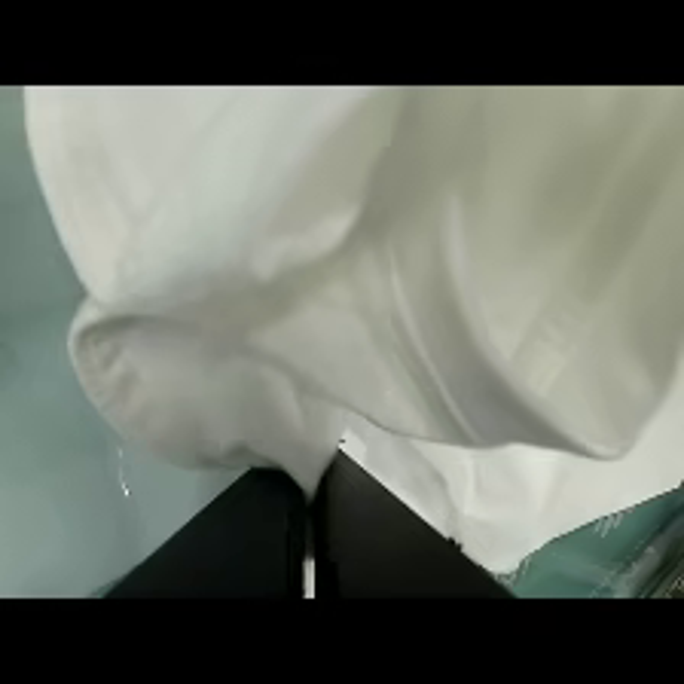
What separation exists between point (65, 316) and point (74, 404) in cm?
2.2

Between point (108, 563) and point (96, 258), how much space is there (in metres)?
0.08

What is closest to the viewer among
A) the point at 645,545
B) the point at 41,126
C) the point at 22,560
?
the point at 41,126

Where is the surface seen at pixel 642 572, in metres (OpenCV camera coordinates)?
(0.263, 0.178, 0.595)

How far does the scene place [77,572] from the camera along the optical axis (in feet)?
0.61

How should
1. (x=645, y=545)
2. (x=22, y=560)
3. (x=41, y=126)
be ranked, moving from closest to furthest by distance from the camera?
(x=41, y=126) → (x=22, y=560) → (x=645, y=545)

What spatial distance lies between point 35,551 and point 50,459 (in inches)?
0.94

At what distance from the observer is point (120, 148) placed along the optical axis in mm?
155

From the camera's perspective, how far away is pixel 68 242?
0.15m

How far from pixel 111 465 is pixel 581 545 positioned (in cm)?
36.4

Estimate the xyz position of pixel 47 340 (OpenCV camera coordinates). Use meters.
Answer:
(-0.058, -0.003, 0.157)

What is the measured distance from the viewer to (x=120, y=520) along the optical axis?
188 mm

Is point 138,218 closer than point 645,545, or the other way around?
point 138,218

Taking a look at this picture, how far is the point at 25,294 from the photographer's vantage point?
0.15m

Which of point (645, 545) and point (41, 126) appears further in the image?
point (645, 545)

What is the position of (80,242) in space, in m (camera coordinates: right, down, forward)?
(-0.050, -0.024, 0.156)

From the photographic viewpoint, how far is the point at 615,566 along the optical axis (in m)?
0.53

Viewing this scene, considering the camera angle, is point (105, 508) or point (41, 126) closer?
point (41, 126)

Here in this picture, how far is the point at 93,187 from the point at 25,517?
0.08m

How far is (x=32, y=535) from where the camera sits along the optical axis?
0.564ft

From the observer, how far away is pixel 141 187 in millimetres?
160

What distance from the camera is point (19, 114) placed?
0.452ft

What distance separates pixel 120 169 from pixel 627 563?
1.716 feet
